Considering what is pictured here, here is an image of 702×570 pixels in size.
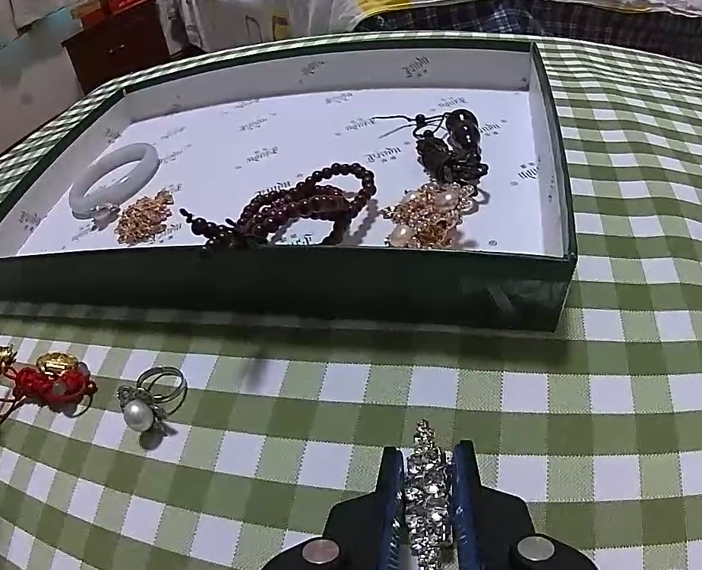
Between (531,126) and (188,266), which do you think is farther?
(531,126)

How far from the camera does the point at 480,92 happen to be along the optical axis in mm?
280

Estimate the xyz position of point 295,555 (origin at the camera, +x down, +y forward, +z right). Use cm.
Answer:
(4.7, 7.2, -1.1)

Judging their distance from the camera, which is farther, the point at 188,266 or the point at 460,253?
the point at 188,266

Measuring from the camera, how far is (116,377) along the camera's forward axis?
0.560 feet

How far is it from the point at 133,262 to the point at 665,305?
0.204m

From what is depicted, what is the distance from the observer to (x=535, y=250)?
17.3cm

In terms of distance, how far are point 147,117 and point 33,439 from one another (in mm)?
295

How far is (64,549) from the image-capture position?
0.402ft

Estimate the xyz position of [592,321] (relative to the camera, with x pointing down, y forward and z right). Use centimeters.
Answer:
(1.1, 14.8, 8.4)

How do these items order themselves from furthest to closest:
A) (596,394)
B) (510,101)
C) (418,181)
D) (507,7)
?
(507,7) → (510,101) → (418,181) → (596,394)

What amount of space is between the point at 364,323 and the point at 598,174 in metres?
0.145

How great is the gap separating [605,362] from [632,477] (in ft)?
0.137

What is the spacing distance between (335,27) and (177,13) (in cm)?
195.6

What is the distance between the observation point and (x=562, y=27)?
0.610m

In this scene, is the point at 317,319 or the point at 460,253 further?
the point at 317,319

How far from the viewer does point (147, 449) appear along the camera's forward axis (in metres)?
0.145

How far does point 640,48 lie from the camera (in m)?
0.693

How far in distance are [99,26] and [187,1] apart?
0.481m

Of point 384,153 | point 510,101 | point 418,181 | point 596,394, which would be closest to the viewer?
point 596,394

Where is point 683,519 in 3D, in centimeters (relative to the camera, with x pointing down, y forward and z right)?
(6.5, 9.4, 9.2)

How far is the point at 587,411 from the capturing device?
0.126 m

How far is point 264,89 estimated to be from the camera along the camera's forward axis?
1.073 feet
